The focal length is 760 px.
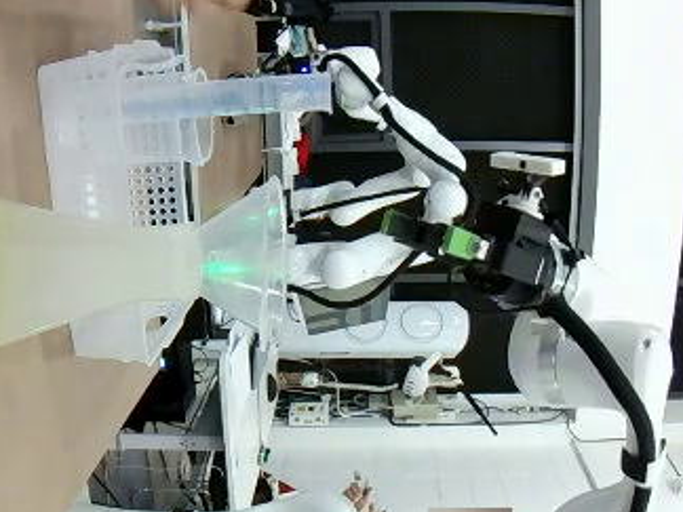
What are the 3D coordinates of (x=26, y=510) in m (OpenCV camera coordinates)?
(-0.248, 0.196, 0.540)

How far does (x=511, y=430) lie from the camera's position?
4942 millimetres

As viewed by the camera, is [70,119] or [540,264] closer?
[70,119]

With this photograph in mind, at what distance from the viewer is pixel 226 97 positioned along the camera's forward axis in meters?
0.639

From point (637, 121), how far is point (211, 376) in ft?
10.194

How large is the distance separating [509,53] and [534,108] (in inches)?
14.65

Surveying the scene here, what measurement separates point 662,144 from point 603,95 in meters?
0.492

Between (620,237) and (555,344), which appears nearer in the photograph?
(555,344)

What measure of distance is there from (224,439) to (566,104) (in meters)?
3.347

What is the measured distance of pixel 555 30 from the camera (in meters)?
4.414

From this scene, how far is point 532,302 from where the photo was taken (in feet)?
2.385

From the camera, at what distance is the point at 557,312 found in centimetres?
74.0

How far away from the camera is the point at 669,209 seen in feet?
14.808

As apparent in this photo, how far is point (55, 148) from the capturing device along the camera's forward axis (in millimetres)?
618

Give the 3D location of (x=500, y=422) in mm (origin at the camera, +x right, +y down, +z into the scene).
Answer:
(1093, 1110, 5026)

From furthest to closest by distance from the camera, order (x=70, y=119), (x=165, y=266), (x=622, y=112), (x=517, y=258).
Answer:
(x=622, y=112), (x=517, y=258), (x=70, y=119), (x=165, y=266)

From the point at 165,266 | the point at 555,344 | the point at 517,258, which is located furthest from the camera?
the point at 555,344

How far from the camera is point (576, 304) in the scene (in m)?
0.771

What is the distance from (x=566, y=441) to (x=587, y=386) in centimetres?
435.6

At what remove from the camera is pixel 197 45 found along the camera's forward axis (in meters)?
1.755

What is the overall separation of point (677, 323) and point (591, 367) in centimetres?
460.2

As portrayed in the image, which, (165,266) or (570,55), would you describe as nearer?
(165,266)

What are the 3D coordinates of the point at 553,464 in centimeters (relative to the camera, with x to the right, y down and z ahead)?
(135.2, 128.2, 456.0)
